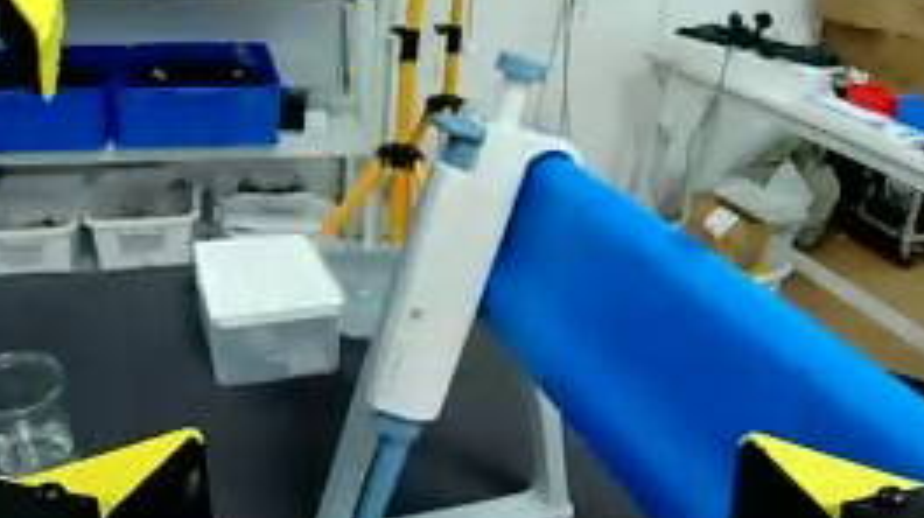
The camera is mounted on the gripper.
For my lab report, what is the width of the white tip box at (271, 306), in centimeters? 11.0 cm
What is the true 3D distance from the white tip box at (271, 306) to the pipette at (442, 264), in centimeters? 30.9 cm
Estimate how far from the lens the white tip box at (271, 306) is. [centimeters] 53.3 cm
